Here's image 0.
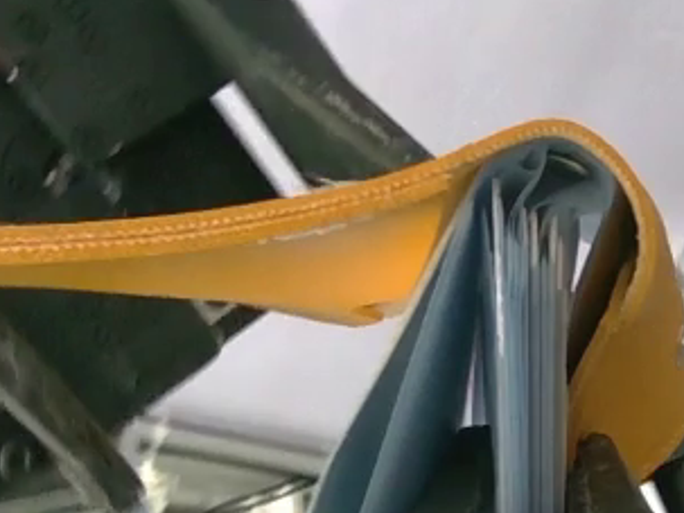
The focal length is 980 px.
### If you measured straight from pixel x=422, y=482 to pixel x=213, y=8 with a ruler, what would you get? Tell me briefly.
Best guess: 137 mm.

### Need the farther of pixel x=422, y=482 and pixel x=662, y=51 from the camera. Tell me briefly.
Pixel x=662, y=51 is farther.

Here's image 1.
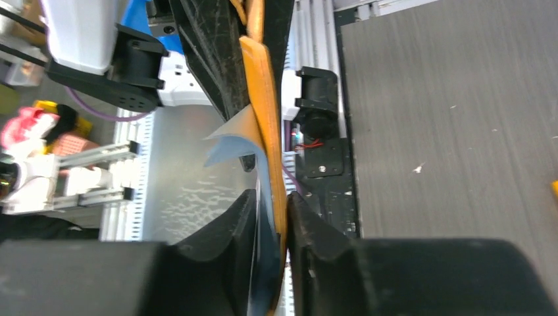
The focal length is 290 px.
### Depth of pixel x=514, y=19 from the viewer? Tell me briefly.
That's 472 mm.

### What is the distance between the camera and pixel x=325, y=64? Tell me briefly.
Maybe 578 mm.

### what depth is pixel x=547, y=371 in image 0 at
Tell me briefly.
Maybe 107 mm.

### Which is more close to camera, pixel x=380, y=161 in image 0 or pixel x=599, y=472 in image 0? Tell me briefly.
Pixel x=599, y=472 in image 0 is closest.

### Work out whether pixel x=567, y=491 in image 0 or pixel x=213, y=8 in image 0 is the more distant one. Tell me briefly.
Looks like pixel x=213, y=8 in image 0.

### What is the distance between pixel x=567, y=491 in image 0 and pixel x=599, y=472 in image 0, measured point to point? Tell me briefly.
That's roughly 7 mm.

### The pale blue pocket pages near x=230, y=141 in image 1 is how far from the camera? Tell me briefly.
Looks like 91 mm.

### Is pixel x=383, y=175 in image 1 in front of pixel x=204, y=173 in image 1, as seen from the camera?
Yes.

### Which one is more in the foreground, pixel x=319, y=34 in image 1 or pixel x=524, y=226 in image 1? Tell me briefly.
I'd say pixel x=524, y=226 in image 1.

